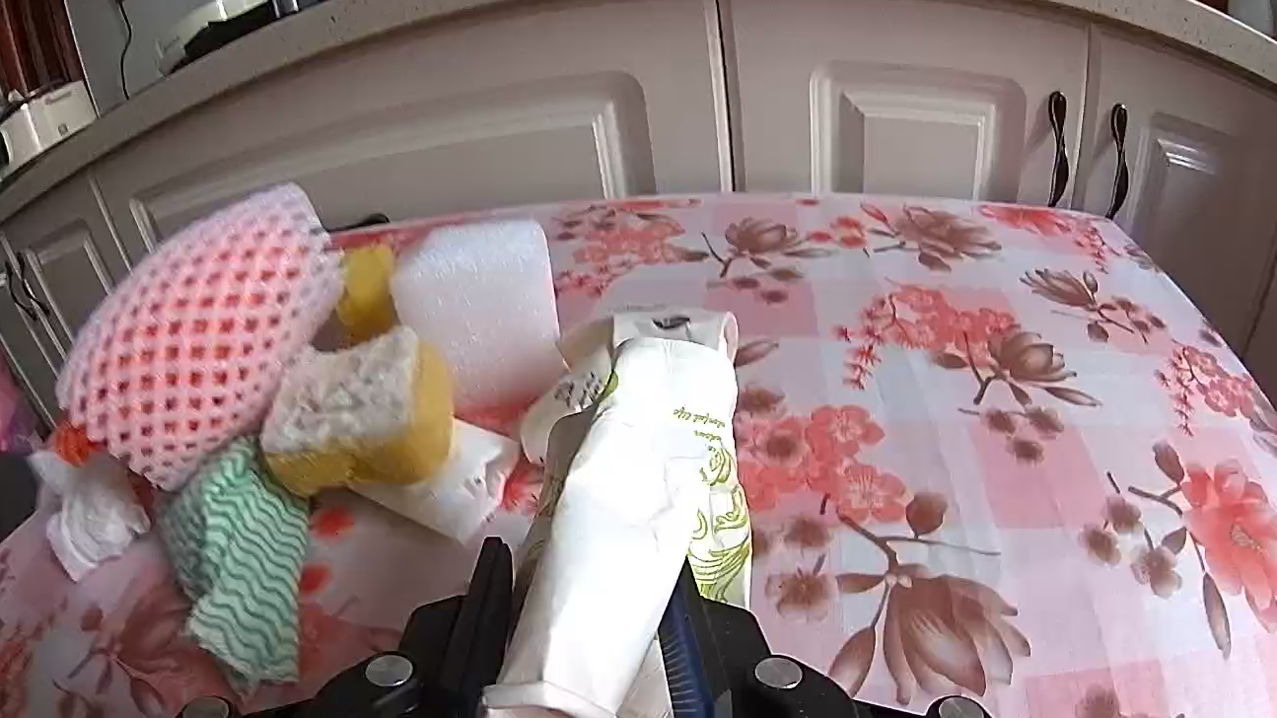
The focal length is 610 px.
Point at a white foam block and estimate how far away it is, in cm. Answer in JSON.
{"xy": [473, 289], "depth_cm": 22.9}
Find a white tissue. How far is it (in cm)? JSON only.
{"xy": [452, 503], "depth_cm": 20.2}
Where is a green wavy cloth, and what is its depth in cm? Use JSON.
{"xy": [232, 530], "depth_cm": 17.6}
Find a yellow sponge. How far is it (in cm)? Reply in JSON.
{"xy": [364, 413], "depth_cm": 19.0}
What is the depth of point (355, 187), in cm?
50.3
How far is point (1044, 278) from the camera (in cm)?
27.8
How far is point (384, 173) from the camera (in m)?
0.489
